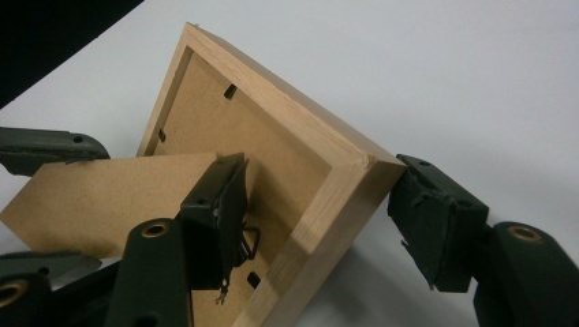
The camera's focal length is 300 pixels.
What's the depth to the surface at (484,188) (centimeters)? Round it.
14 cm

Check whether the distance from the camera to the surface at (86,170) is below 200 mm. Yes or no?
yes

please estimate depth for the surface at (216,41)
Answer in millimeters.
128 mm

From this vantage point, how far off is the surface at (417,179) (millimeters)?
80 mm

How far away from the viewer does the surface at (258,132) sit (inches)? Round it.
4 in

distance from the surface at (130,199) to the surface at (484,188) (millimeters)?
158 mm

